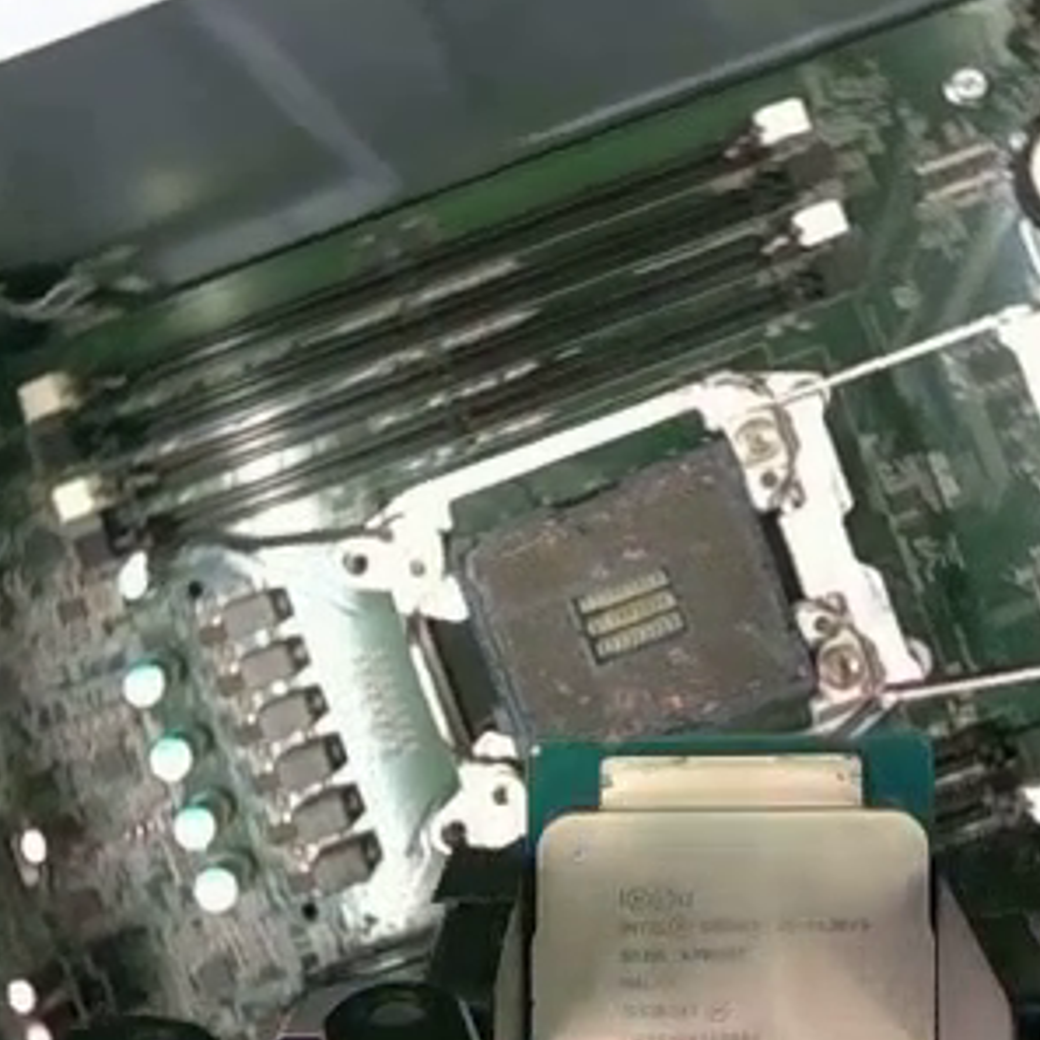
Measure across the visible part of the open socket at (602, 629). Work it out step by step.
Real span ~ 5.9 cm
Opposite edges: (492, 672), (776, 562)
Apparent span = sqrt((776 - 492)**2 + (672 - 562)**2) = 305 px
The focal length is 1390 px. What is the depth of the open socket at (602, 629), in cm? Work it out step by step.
Depth = focal length * real span / apparent span = 1390 * 5.9 / 305 = 26.9 cm
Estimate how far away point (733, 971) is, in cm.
14.4
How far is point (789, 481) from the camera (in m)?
0.27
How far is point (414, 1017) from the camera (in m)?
0.11
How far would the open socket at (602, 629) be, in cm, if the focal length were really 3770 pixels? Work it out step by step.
Depth = focal length * real span / apparent span = 3770 * 5.9 / 305 = 72.9 cm
